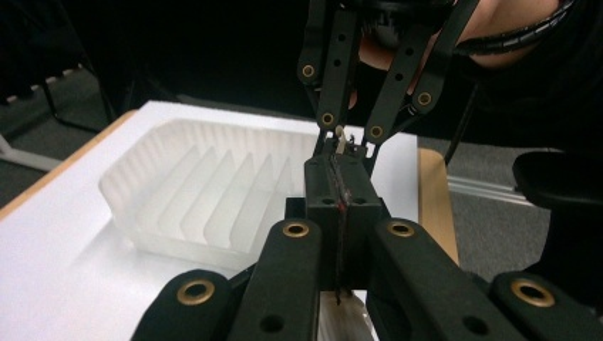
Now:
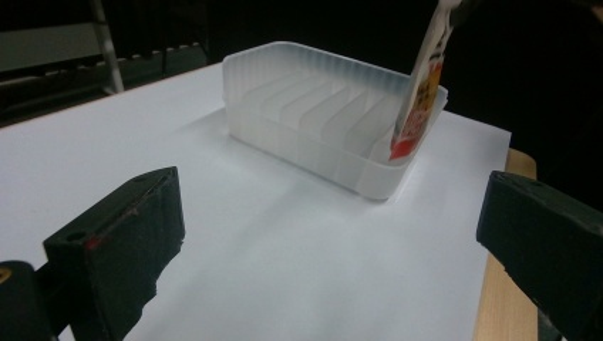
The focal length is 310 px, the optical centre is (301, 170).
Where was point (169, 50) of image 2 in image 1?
[51, 81]
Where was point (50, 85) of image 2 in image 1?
out of view
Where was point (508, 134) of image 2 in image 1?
[414, 138]
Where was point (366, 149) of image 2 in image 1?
hidden
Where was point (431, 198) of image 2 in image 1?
hidden
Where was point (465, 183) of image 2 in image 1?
hidden
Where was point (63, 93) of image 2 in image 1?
out of view
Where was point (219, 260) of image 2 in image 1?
out of view
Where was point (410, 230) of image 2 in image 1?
hidden
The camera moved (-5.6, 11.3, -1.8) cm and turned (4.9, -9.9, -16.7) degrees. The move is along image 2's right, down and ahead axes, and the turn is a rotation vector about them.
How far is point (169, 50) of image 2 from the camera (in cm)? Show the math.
In image 1: (51, 81)
Lens distortion: small
Corrected for the turn = (51, 81) rotated by (-4.9, 9.9, 16.7) degrees = (160, 64)
Parallax in y = 64 - 50 = 14 px
Pixels from centre = 64 - 170 = -106 px
Depth = (focal length × move down - pixels from centre × move ahead) / parallax = (310 × 11.3 - (-106) × (-1.8)) / 14 = (3503 - 190.8) / 14 = 3312.2 / 14 = 236.6 cm
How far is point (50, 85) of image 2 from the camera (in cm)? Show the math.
In image 1: out of view, so can't triangulate
Estimated depth ≈ 172.5 cm
